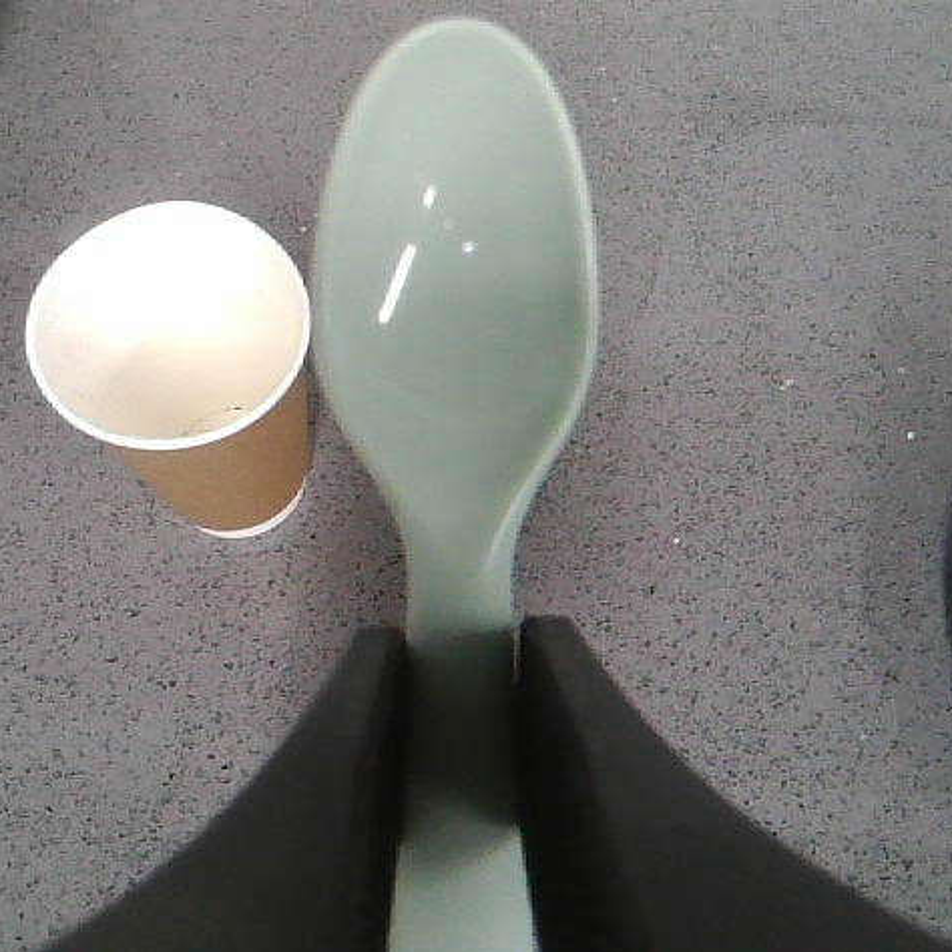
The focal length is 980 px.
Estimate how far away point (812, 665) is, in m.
0.405
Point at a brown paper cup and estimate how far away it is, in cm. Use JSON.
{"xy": [167, 322], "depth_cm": 36.6}
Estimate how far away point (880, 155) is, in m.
0.520
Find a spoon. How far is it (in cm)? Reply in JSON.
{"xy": [452, 252], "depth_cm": 12.9}
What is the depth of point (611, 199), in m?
0.502
